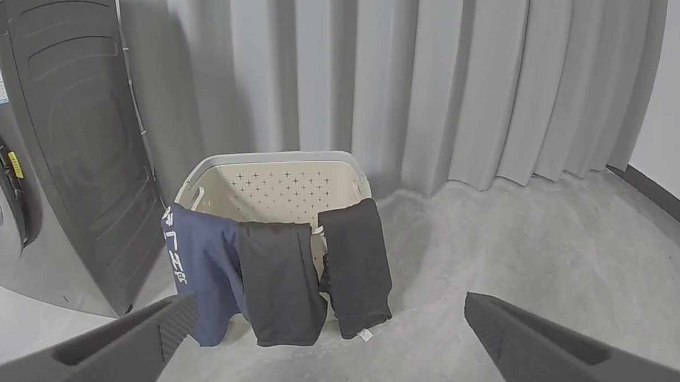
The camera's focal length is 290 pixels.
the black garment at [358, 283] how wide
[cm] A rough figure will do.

12

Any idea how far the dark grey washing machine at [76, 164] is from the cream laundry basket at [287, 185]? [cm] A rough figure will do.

50

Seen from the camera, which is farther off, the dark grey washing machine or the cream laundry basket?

cream laundry basket

